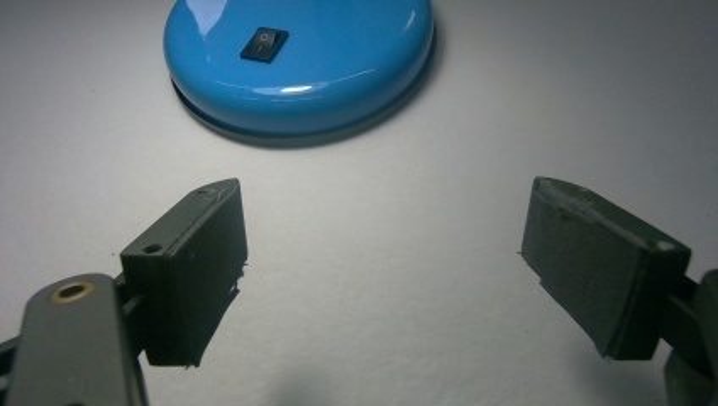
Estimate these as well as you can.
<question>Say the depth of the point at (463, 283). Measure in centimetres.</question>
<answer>Measured from the camera, the point at (463, 283) is 13.1 cm away.</answer>
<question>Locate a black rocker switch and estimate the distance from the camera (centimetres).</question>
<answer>(263, 44), 16.4 cm</answer>
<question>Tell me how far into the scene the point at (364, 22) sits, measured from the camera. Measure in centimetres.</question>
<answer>Seen from the camera, the point at (364, 22) lies at a depth of 17.2 cm.</answer>
